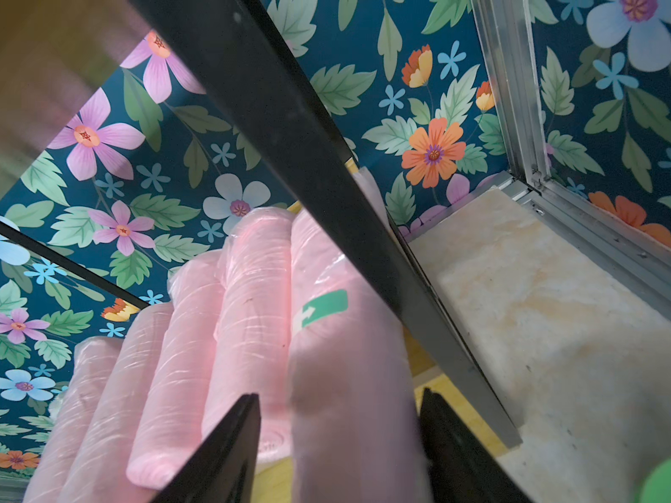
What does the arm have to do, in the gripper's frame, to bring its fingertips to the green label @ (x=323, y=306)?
8 mm to the left, 24 mm up and 21 mm forward.
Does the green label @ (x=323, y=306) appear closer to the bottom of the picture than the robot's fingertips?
No.
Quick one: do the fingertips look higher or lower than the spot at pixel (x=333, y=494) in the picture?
Higher.
